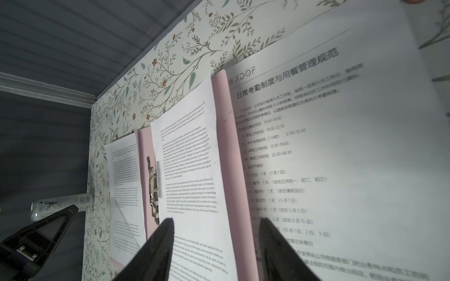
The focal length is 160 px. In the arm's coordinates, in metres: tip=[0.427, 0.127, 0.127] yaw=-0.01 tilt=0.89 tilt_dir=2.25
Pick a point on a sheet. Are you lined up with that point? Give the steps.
Sheet: pixel (343, 126)
Going straight down, the gripper lands at: (276, 197)
Error right in the picture ~ 0.069 m
Error up in the picture ~ 0.069 m
Picture right, in the arm's axes = (cos(yaw), sin(yaw)) = (cos(-0.01), sin(-0.01)) = (1.000, -0.010)
Picture up, in the arm's axes = (-sin(yaw), cos(yaw)) = (0.010, 1.000)
Move = error right * picture right + error up * picture up = 0.069 * (1.000, -0.010) + 0.069 * (0.010, 1.000) = (0.070, 0.068) m
Target = tip + move = (0.427, 0.127) + (0.070, 0.068) = (0.497, 0.195) m
Length of the move = sqrt(0.070**2 + 0.068**2) = 0.098 m
Lined up (within 0.02 m)? 0.098 >= 0.02, so no
